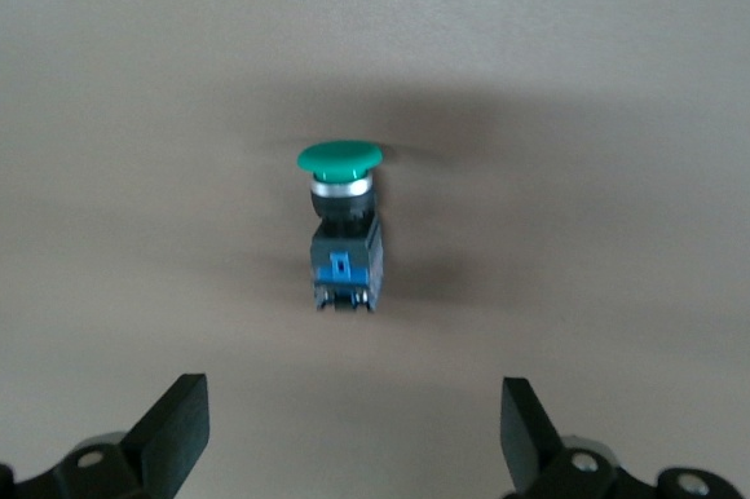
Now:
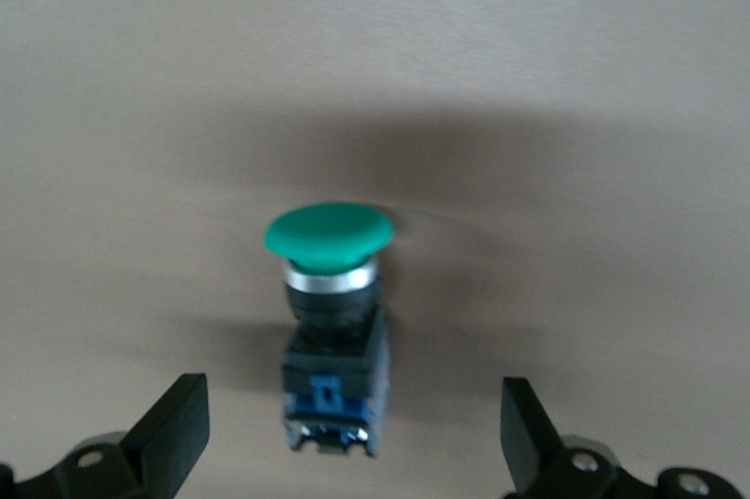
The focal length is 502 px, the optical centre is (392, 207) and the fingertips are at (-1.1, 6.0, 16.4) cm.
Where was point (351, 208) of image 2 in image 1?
[355, 143]
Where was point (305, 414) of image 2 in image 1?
[326, 281]
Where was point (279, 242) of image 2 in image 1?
[306, 162]
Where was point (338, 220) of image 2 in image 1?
[346, 148]
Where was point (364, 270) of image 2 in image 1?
[364, 181]
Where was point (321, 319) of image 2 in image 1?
[336, 215]
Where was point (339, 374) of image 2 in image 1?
[349, 251]
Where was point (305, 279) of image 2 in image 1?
[325, 188]
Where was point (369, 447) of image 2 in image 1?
[370, 306]
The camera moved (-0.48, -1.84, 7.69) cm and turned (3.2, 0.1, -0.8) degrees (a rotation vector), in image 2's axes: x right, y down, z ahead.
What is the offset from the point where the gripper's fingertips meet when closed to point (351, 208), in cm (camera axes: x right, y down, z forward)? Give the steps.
Match in image 1: (355, 143)
Lens distortion: small
Corrected for the turn = (355, 143) rotated by (-3.2, -0.1, 0.8) degrees = (355, 171)
Disparity in y = 171 - 208 = -37 px
Pixels from centre = 171 - 207 = -36 px
Depth = (focal length * move down - pixels from centre * move ahead) / disparity = (502 * (-1.84) - (-36) * 7.69) / (-37) = (-923.68 - (-276.84)) / (-37) = -646.84 / (-37) = 17.5 cm
Right of the camera = (x - centre x) * depth / focal length = (351 - 392) * 17.5 / 502 = -1.4 cm
Down from the camera = (y - centre y) * depth / focal length = (208 - 207) * 17.5 / 502 = 0.0 cm
Offset = (right, down, depth) - fingertips = (-1.4, 0.0, 17.5) - (-1.1, 6.0, 16.4) = (-0.3, -6.0, 1.1) cm
Between the fingers? no
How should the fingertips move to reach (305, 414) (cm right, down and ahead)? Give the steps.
Match in image 1: (326, 281)
Lens distortion: small
Corrected for the turn = (326, 281) rotated by (-3.2, -0.1, 0.8) degrees = (323, 309)
Disparity in y = 309 - 414 = -105 px
Pixels from centre = 309 - 207 = 102 px
Depth = (focal length * move down - pixels from centre * move ahead) / disparity = (502 * (-1.84) - 102 * 7.69) / (-105) = (-923.68 - 784.38) / (-105) = -1708.06 / (-105) = 16.3 cm
Right of the camera = (x - centre x) * depth / focal length = (305 - 392) * 16.3 / 502 = -2.8 cm
Down from the camera = (y - centre y) * depth / focal length = (414 - 207) * 16.3 / 502 = 6.7 cm
Offset = (right, down, depth) - fingertips = (-2.8, 6.7, 16.3) - (-1.1, 6.0, 16.4) = (-1.7, 0.7, -0.1) cm
Between the fingers? yes
